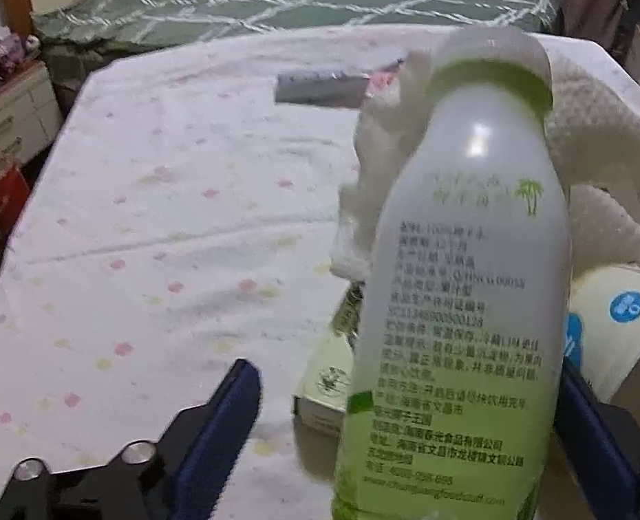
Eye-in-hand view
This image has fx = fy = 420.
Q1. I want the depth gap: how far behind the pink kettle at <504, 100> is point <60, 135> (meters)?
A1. pink kettle not visible

Q2. Which of these two is further from the camera: point <301, 350>, the table at <140, 231>?
A2. table at <140, 231>

Q3. What's the z-distance of the small carton at <332, 376> from the camera (meters)?
A3. 0.148

Q4. Answer this for the image: point <477, 179> closer to the camera than point <357, 266>?
A4. yes

